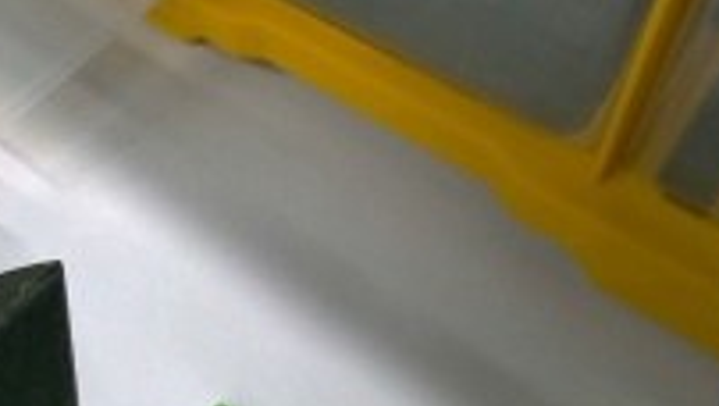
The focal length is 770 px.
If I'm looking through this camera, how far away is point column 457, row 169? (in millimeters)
roughly 213 millimeters
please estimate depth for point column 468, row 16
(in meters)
roughly 0.178 meters
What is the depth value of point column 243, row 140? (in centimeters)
roughly 22.1 centimeters
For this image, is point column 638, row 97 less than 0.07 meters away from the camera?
no
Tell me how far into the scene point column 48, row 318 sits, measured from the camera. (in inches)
roughly 3.4 inches
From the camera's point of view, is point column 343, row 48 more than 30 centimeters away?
no
